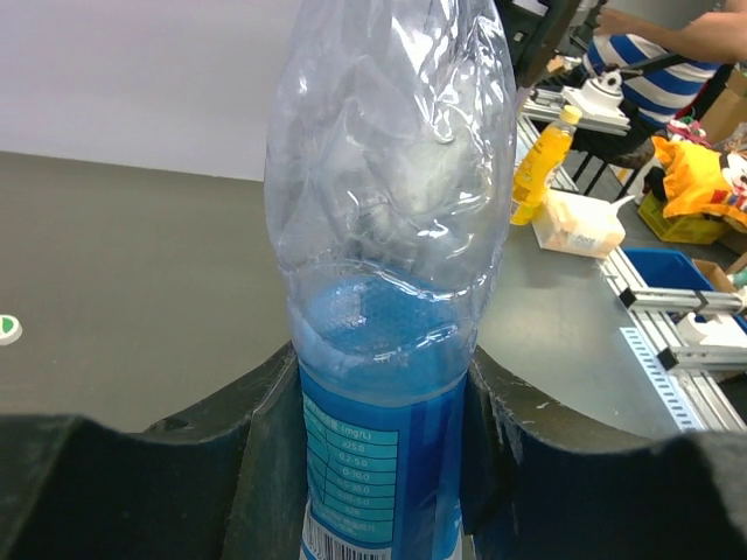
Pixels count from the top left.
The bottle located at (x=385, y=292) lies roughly 6 centimetres from the fingertips.
